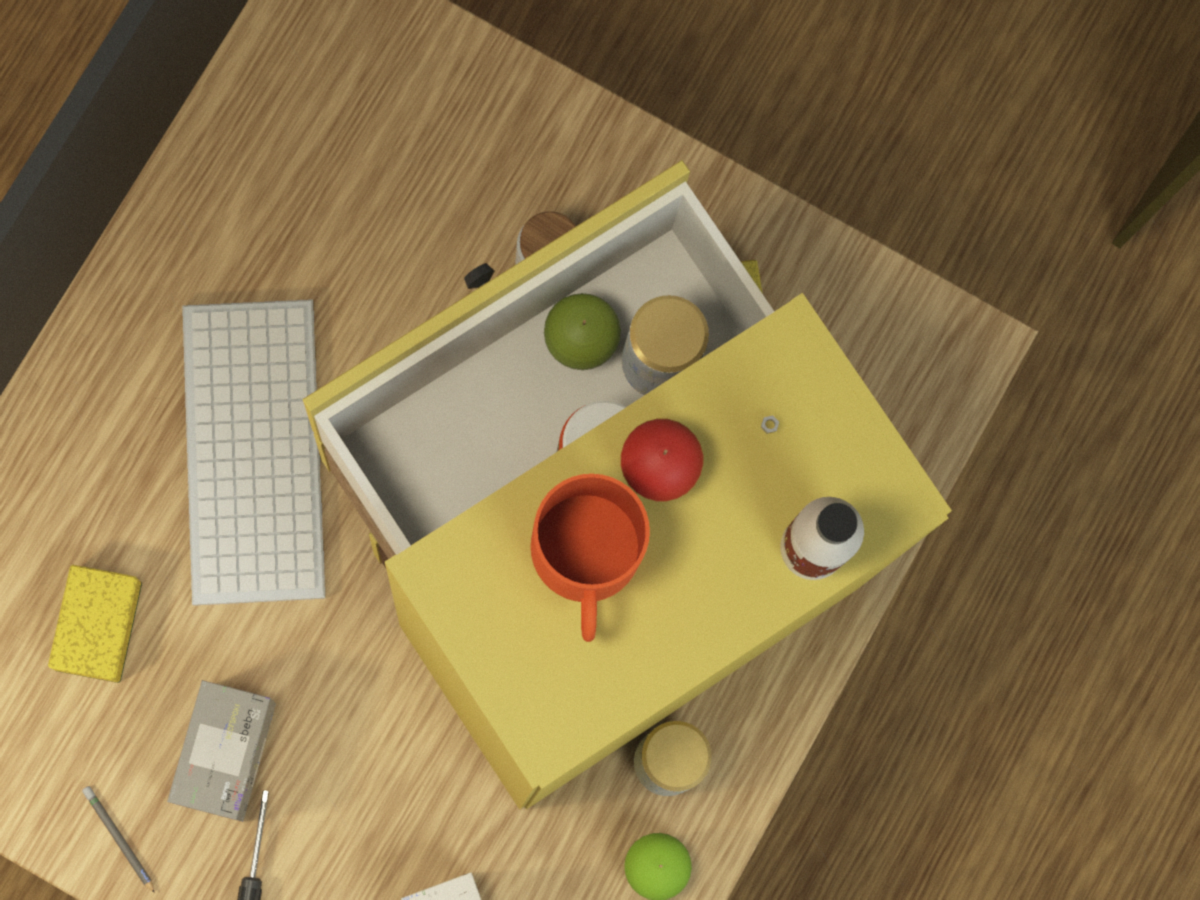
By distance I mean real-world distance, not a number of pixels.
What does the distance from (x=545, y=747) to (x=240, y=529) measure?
1.991 feet

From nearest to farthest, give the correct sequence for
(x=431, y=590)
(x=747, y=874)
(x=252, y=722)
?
(x=431, y=590) < (x=252, y=722) < (x=747, y=874)

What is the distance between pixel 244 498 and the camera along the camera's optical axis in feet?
8.36

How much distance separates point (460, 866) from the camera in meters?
2.51

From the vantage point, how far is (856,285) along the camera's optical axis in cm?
263.2

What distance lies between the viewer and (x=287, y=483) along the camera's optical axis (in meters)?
2.55

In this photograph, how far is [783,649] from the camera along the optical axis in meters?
2.56

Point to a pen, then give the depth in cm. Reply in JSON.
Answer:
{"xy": [118, 837], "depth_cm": 249.1}

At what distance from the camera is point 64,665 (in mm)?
2484

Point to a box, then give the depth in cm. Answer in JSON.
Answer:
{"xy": [222, 751], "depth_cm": 244.4}

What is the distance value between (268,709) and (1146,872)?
142.5cm

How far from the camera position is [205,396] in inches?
100.81

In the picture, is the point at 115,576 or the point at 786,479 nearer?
the point at 786,479

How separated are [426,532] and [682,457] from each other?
299 mm

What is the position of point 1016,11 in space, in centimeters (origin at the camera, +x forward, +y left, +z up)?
(358.9, -58.0, 61.0)

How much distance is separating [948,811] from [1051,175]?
0.88 m

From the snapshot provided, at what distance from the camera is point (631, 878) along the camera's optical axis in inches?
97.44

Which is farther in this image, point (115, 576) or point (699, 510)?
point (115, 576)

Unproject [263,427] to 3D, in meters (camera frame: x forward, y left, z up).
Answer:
(2.558, 0.334, 0.022)
